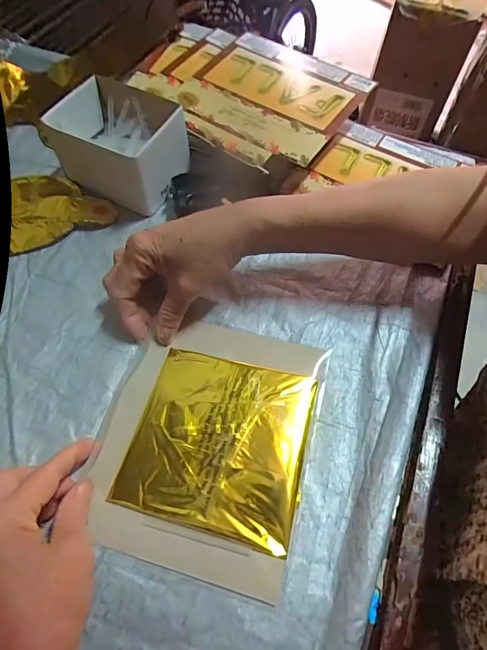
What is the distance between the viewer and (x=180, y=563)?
274mm

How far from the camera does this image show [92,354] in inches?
13.98

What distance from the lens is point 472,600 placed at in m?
0.228

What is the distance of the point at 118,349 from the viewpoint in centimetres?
35.7

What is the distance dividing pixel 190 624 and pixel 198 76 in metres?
0.542

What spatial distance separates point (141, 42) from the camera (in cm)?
105.6

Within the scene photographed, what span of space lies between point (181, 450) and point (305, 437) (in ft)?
0.327

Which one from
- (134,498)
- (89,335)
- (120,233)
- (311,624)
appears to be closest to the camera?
(311,624)

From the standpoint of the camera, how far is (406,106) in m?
1.308

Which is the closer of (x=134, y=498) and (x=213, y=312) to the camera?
(x=134, y=498)

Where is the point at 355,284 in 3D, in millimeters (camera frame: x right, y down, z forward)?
(113, -41, 391)

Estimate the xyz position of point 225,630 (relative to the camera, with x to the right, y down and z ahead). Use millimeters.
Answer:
(-11, 200, 255)

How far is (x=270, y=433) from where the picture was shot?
313 millimetres

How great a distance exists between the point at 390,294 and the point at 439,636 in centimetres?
27.1

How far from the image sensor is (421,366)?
33.5 centimetres

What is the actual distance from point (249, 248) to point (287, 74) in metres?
0.282

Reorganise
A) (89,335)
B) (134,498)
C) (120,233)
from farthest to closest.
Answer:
1. (120,233)
2. (89,335)
3. (134,498)

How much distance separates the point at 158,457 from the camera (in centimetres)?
30.8

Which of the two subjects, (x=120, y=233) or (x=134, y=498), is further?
(x=120, y=233)

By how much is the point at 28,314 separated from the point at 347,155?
395 millimetres

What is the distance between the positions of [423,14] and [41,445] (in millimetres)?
1439

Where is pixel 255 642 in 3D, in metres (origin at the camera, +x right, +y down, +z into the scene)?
(0.008, 0.204, 0.251)

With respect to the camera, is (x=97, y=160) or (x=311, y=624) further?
(x=97, y=160)
